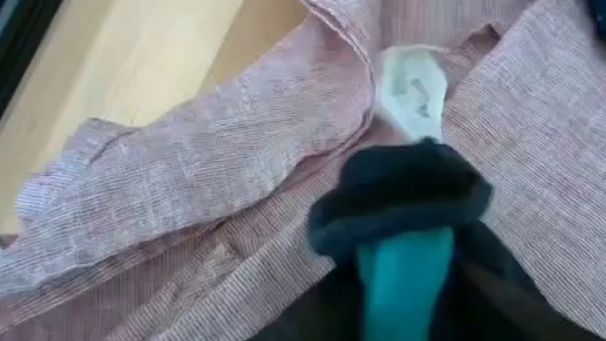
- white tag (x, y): x=412, y=87
